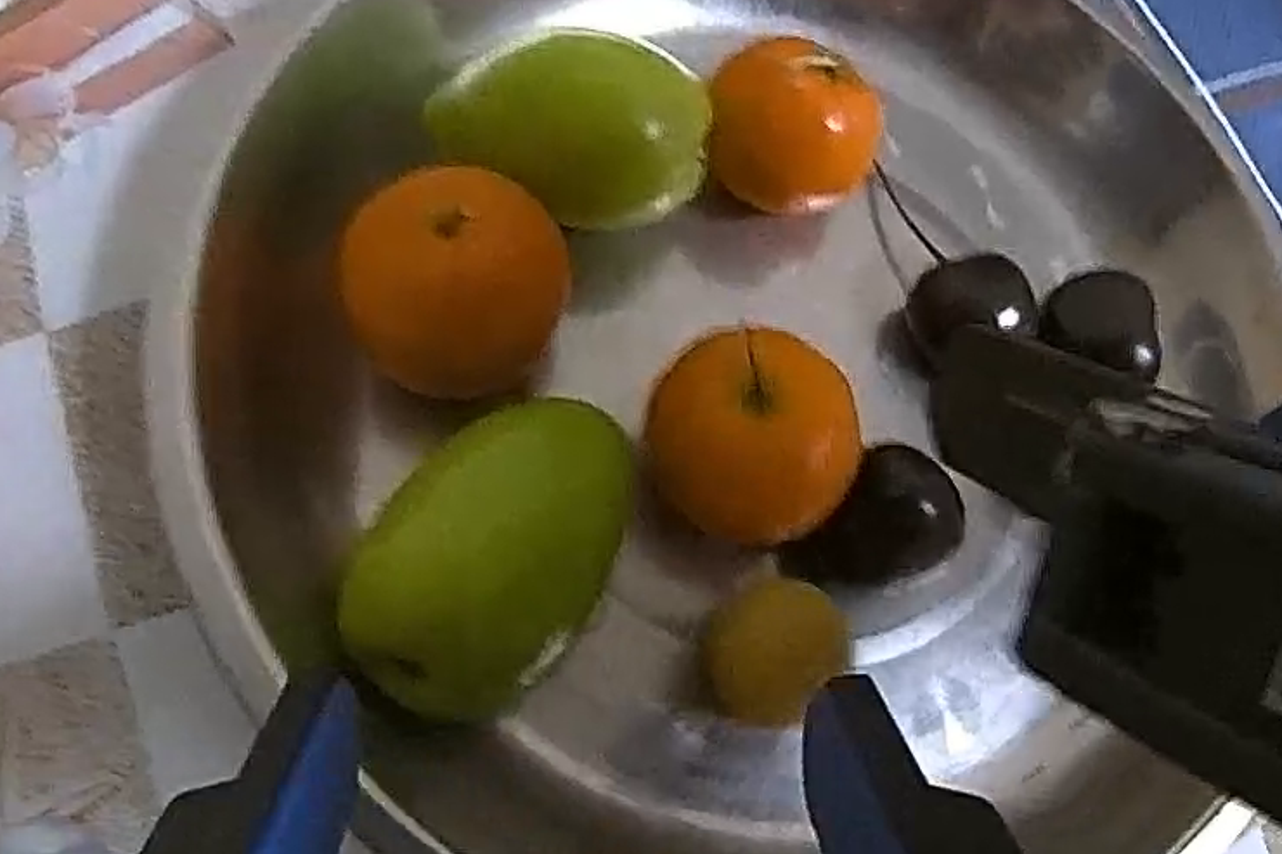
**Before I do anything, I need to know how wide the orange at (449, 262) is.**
roughly 39 mm

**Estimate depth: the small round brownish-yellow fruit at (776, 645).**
roughly 167 mm

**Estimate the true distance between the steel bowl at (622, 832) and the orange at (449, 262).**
roughly 98 mm

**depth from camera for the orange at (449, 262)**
roughly 171 mm

